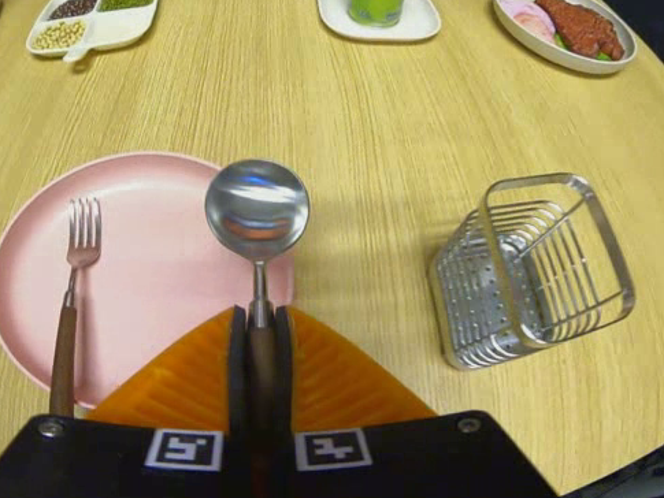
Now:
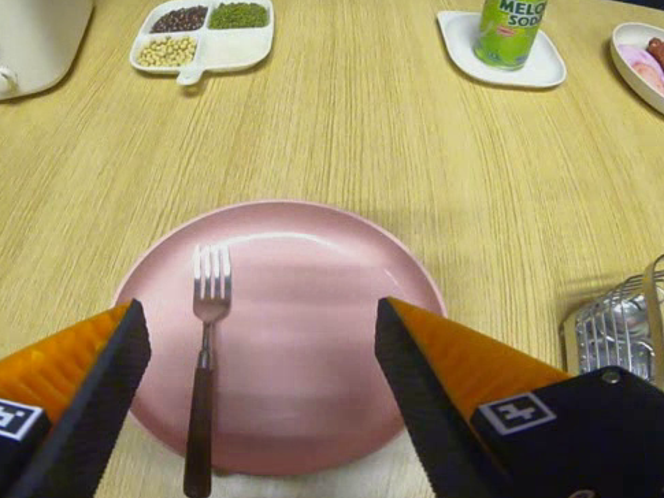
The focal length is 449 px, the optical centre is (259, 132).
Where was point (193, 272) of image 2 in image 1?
[67, 224]
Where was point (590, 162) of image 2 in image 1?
[463, 107]
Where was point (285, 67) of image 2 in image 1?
[165, 40]
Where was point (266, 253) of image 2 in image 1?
[133, 202]
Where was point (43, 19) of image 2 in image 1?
out of view
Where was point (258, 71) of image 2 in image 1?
[140, 46]
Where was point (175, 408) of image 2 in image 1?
[55, 347]
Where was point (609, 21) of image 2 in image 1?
out of view
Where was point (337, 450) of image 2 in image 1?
hidden
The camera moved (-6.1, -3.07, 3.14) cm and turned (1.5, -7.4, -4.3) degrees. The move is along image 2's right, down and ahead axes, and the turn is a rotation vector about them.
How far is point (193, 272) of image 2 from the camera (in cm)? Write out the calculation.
In image 1: (67, 224)
Lens distortion: too large to triangulate
Depth by eye ≈ 28.1 cm
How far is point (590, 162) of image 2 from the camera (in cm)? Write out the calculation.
In image 1: (463, 107)
Lens distortion: too large to triangulate
Depth by eye ≈ 31.8 cm
